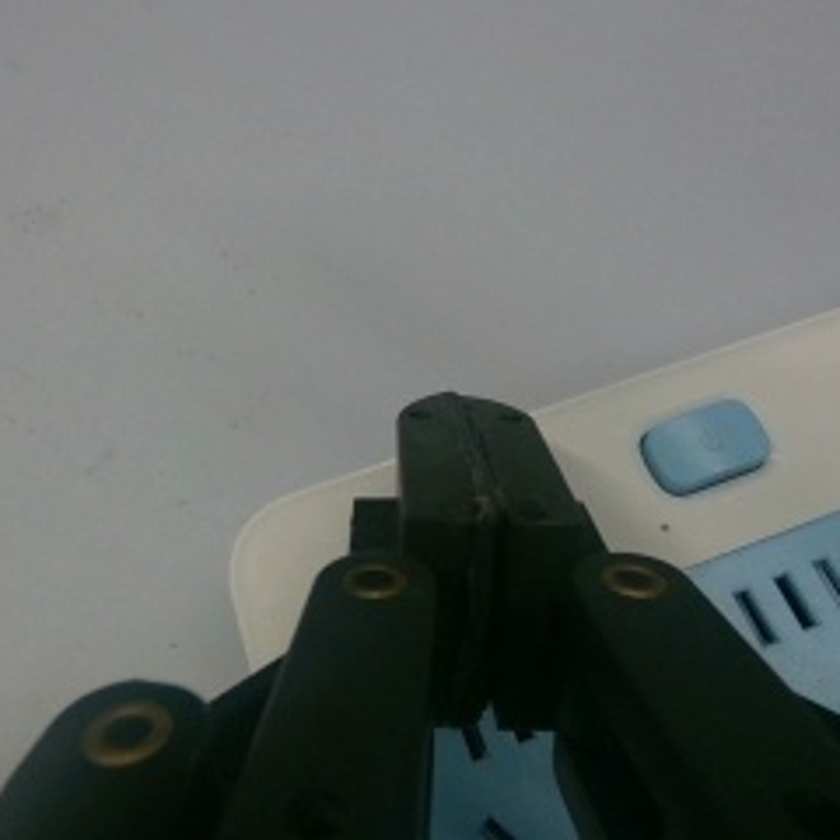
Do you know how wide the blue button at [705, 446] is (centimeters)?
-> 1.2 cm
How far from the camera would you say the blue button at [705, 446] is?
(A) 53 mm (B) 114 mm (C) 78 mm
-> B
